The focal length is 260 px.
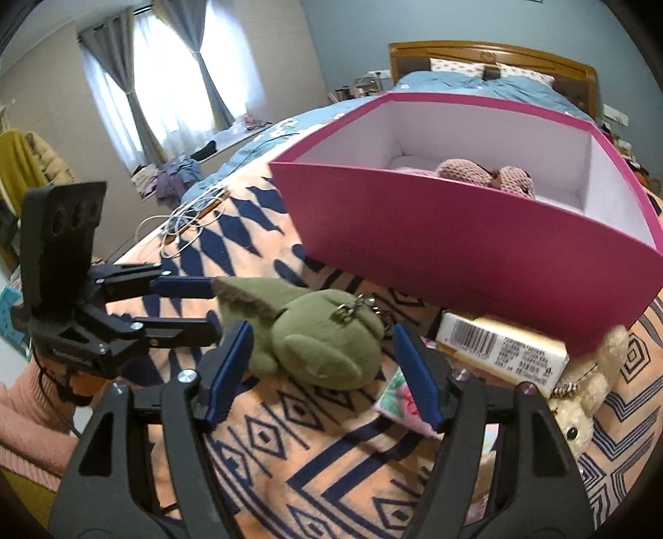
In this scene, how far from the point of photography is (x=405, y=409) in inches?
4.40

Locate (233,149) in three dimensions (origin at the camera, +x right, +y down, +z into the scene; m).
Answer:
(-0.792, -0.996, 2.059)

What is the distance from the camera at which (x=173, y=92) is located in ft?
5.54

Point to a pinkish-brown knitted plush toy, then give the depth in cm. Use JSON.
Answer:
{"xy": [485, 174], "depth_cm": 18.8}

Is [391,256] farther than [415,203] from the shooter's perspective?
Yes

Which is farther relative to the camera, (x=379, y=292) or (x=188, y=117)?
(x=188, y=117)

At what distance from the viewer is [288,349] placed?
124mm

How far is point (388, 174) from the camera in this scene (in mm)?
125

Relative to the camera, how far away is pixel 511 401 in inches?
2.14

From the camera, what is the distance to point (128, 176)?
1.54 metres

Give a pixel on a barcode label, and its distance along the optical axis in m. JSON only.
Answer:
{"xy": [497, 348], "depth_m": 0.093}

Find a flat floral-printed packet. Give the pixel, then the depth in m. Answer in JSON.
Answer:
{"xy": [400, 400], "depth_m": 0.116}

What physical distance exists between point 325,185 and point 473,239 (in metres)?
0.10

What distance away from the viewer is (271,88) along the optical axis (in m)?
2.05

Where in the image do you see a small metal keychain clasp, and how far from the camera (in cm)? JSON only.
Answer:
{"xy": [352, 309], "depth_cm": 12.7}

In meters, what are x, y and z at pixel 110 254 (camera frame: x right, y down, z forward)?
(-1.799, -0.049, 1.632)

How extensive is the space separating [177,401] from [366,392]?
0.12 metres

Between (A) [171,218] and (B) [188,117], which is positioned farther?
(B) [188,117]

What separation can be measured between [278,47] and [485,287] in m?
2.80

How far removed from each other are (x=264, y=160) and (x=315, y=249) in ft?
1.23

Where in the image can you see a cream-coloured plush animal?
(580, 394)

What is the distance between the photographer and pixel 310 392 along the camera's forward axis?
0.15 metres
